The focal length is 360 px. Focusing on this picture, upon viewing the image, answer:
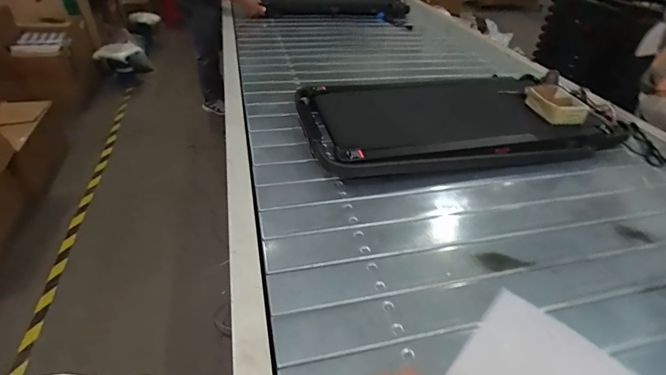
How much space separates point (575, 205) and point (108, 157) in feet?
8.598

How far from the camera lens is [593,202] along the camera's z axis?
105.3 centimetres

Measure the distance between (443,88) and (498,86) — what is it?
26.0cm

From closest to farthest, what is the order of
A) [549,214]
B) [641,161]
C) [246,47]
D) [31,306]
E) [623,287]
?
[623,287] → [549,214] → [641,161] → [31,306] → [246,47]

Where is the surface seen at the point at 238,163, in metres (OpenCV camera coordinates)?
(-0.304, -0.076, 1.164)

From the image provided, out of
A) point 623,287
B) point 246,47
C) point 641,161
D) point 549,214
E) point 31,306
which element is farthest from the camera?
point 246,47

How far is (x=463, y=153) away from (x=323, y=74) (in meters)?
0.936

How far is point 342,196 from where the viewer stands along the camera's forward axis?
1.001 m

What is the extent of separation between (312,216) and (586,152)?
3.256ft

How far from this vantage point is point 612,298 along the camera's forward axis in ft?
2.594

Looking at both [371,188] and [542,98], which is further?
[542,98]

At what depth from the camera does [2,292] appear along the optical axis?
1392mm

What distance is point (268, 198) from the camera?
97.6 cm

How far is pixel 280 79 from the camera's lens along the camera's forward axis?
1686mm

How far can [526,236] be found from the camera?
0.921 metres

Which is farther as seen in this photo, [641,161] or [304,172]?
[641,161]

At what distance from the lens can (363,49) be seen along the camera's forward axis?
2.392m

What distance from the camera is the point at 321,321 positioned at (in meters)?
0.702

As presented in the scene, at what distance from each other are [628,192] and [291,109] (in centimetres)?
115.0

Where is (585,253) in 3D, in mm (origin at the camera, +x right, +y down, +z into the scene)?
(620, 162, 891)

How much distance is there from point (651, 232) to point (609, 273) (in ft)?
0.875

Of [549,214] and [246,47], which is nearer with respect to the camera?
[549,214]

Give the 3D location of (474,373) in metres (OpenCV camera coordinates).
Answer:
(0.092, 0.121, 0.236)
